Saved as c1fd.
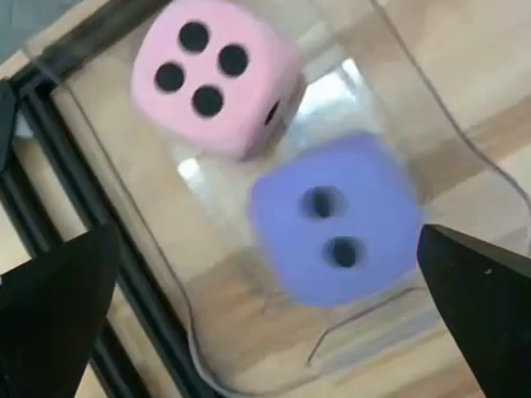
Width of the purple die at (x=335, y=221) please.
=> roughly 8.5 centimeters
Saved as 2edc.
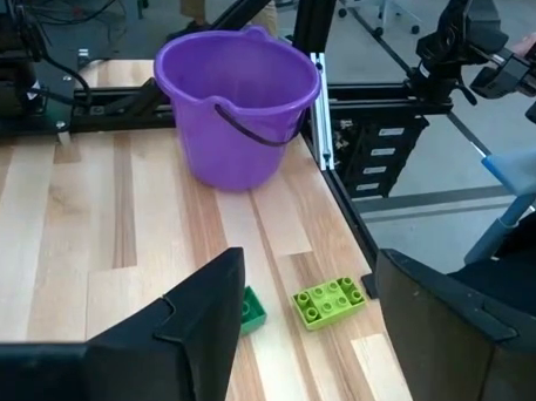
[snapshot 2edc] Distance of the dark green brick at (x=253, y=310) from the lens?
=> roughly 33.8 centimeters
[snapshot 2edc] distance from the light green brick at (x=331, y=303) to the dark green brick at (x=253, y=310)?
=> roughly 7.2 centimeters
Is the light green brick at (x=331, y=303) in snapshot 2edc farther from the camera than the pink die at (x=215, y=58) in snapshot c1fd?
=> yes
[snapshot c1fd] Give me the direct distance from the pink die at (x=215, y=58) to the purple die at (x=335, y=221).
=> roughly 10.5 centimeters
